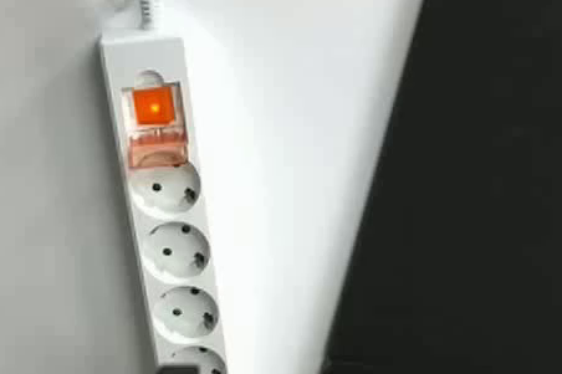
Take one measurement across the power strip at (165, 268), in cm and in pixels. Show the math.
True size ≈ 4.6 cm
Endpoints: (139, 273), (212, 262)
Size in pixels = √((212 − 139)² + (273 − 262)²) = 74 px
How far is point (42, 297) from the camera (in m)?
0.596
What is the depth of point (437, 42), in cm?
54.8
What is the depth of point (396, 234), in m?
0.600
